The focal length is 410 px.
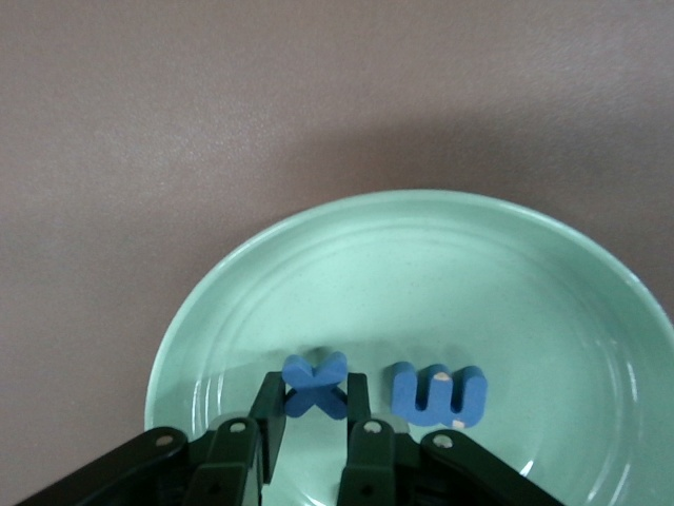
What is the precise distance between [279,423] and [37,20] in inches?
6.62

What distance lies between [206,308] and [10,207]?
0.094 meters

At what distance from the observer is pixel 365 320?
163 mm

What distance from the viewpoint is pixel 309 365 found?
0.504ft

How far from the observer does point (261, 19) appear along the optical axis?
142mm

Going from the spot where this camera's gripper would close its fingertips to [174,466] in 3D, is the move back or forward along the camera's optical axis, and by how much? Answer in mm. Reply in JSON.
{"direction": "back", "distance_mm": 59}

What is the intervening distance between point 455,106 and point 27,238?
0.176m

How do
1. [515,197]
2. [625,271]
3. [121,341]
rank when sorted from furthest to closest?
[121,341]
[515,197]
[625,271]

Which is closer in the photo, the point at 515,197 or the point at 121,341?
the point at 515,197

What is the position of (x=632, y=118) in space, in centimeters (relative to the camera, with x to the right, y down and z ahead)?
(10.4, -5.0, 14.5)

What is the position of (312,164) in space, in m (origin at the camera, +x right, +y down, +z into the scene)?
(-0.011, -0.035, 0.153)

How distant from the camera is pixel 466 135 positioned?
149 millimetres

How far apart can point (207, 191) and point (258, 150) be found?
0.026 metres

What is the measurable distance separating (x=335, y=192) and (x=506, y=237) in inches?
2.50

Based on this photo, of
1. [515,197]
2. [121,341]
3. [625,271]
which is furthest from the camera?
[121,341]

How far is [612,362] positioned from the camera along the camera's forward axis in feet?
0.508

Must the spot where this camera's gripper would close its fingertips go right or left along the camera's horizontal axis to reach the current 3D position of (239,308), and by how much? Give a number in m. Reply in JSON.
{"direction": "left", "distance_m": 0.029}

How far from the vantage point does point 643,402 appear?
15.0cm

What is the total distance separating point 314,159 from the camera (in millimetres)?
153

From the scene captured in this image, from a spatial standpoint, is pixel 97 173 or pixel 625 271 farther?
pixel 97 173

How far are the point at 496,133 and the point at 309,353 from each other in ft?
0.365

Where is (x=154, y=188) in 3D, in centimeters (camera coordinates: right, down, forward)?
(-7.2, -2.7, 15.8)

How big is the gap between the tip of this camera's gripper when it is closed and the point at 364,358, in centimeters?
2.9

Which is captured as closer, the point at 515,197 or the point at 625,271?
the point at 625,271

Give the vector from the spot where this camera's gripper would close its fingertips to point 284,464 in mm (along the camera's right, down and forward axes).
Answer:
(-14, 30, 17)

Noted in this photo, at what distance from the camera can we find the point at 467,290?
15.7cm

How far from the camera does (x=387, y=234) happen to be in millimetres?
150
